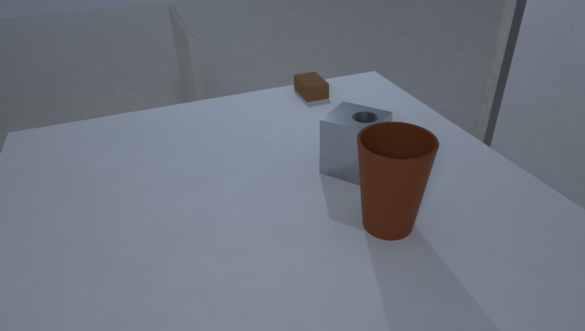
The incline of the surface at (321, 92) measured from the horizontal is 90 degrees.
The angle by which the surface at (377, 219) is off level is 84 degrees.
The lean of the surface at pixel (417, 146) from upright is 7 degrees.
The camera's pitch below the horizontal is 33 degrees.
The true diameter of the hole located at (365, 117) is 0.028 metres.
